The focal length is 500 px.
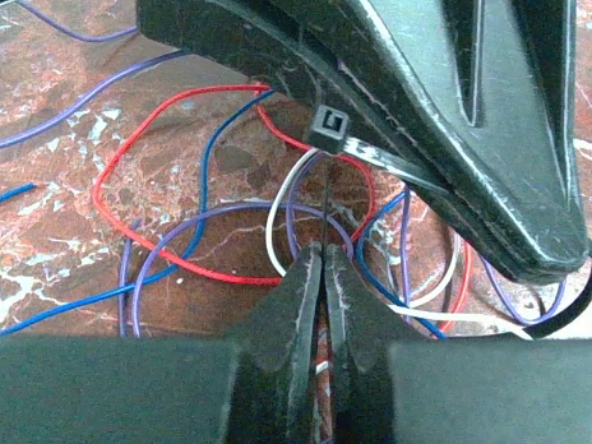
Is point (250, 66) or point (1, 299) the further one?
point (1, 299)

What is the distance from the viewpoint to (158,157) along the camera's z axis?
193 millimetres

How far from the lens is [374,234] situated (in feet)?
0.580

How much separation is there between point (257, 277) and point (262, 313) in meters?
0.073

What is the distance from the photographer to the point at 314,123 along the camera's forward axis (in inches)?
3.85

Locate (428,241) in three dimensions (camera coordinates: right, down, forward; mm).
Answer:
(47, 7, 175)

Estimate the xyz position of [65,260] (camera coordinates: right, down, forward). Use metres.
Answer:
(-0.076, 0.013, 0.171)

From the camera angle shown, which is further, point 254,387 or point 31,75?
point 31,75

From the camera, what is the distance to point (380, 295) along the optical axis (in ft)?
0.543

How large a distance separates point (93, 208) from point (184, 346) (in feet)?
0.525

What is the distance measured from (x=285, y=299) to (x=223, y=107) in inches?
4.89

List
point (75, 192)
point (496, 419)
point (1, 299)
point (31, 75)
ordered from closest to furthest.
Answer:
point (496, 419) < point (1, 299) < point (75, 192) < point (31, 75)

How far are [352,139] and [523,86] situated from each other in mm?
43

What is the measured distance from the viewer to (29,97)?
0.683ft

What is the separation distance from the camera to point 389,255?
173 millimetres

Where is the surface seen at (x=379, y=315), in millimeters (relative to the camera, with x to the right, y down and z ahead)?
(15, 17, 92)

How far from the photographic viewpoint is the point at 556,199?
10.0 cm

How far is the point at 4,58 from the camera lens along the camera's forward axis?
0.722ft

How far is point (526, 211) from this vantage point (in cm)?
9.7

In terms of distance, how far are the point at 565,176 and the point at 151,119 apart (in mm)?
156

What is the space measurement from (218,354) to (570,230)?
0.089m

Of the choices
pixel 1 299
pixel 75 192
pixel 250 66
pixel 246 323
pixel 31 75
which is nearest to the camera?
pixel 246 323

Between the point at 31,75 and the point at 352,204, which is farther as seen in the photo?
the point at 31,75
